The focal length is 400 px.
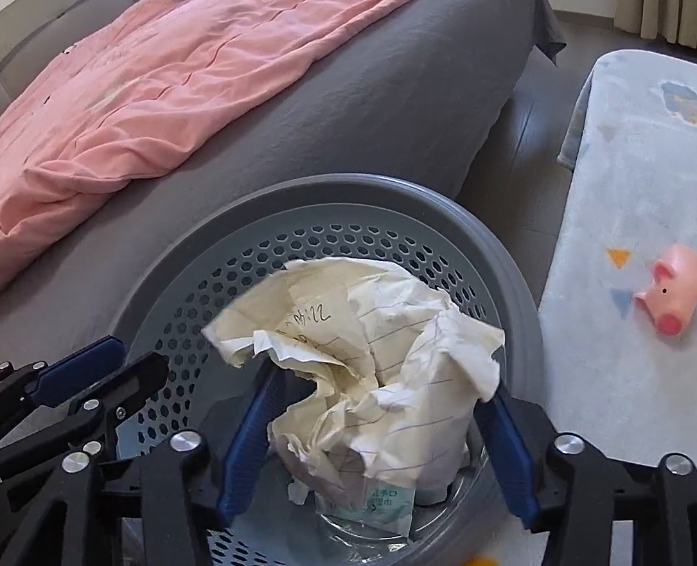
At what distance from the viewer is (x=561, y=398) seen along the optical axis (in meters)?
0.151

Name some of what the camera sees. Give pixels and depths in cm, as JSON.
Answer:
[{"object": "basket", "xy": [507, 280], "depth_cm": 17.2}]

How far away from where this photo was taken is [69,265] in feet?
0.925

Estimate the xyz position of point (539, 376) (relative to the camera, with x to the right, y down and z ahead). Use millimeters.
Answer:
(77, 39, 145)

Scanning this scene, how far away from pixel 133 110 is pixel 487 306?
36.7 cm

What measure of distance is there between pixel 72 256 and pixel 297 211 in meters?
0.210

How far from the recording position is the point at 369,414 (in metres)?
0.107

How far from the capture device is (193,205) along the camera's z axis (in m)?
0.297

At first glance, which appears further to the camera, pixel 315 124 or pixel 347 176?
pixel 315 124

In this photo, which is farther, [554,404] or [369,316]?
[554,404]

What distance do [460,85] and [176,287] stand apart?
47.6 centimetres

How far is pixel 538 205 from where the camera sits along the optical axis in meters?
0.829

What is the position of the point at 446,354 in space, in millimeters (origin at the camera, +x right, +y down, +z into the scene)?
(26, 19, 101)

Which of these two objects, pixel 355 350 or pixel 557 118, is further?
pixel 557 118

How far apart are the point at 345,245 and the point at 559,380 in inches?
7.20

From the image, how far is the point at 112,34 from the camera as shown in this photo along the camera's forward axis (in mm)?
1252

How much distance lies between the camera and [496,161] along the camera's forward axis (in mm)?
944

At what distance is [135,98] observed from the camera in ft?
1.192
